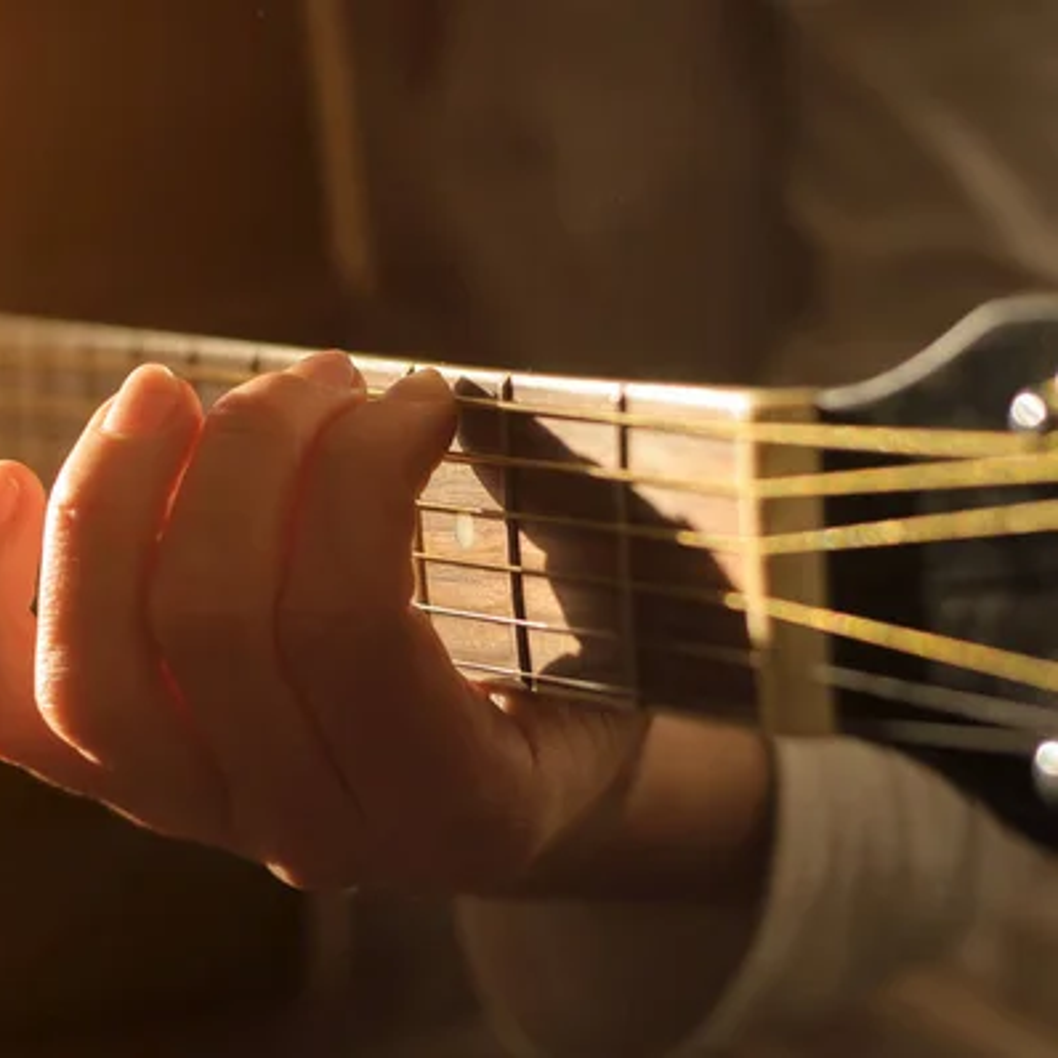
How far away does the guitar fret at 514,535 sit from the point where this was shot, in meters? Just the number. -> 0.341
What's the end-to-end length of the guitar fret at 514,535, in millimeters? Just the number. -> 43
